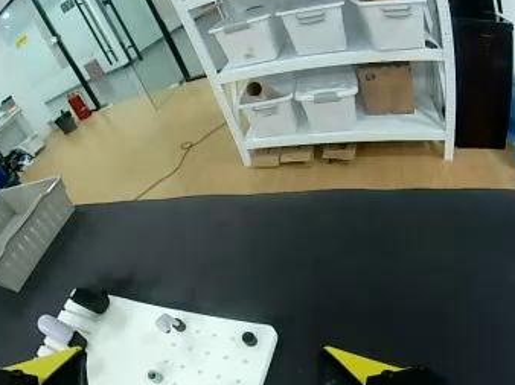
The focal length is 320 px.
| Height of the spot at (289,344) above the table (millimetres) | 0 |
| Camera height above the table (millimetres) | 275 |
